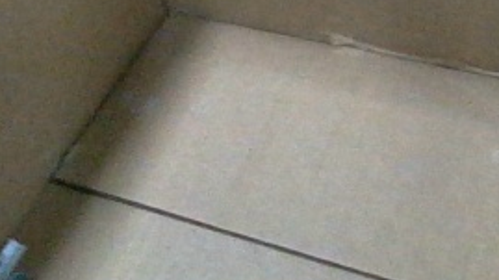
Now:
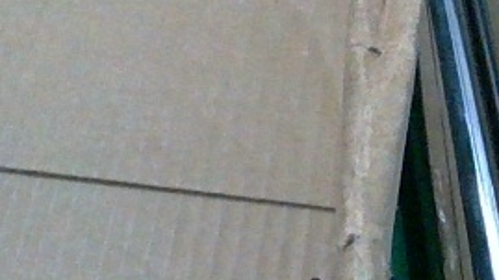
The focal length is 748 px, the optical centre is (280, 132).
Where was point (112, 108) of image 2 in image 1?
[394, 224]
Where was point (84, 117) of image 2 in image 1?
[373, 229]
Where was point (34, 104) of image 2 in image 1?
[333, 213]
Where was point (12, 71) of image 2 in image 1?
[315, 186]
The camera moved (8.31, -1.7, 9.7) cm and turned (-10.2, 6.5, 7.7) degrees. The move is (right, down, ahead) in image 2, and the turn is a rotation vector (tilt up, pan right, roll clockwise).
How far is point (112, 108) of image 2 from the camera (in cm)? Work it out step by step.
Match in image 1: (394, 224)
Lens distortion: small
Corrected for the turn = (394, 224) rotated by (10.2, -6.5, -7.7) degrees = (310, 80)
Disparity in x = 310 − 112 = 198 px
Pixels from centre = 310 − 280 = 30 px
Depth = (focal length × move right − pixels from centre × move ahead) / disparity = (748 × 8.31 − 30 × 9.7) / 198 = (6215.88 − 291) / 198 = 5924.88 / 198 = 29.9 cm
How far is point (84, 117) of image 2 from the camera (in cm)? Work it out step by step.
Match in image 1: (373, 229)
Lens distortion: small
Corrected for the turn = (373, 229) rotated by (10.2, -6.5, -7.7) degrees = (290, 88)
Disparity in x = 290 − 84 = 206 px
Pixels from centre = 290 − 280 = 10 px
Depth = (focal length × move right − pixels from centre × move ahead) / disparity = (748 × 8.31 − 10 × 9.7) / 206 = (6215.88 − 97) / 206 = 6118.88 / 206 = 29.7 cm
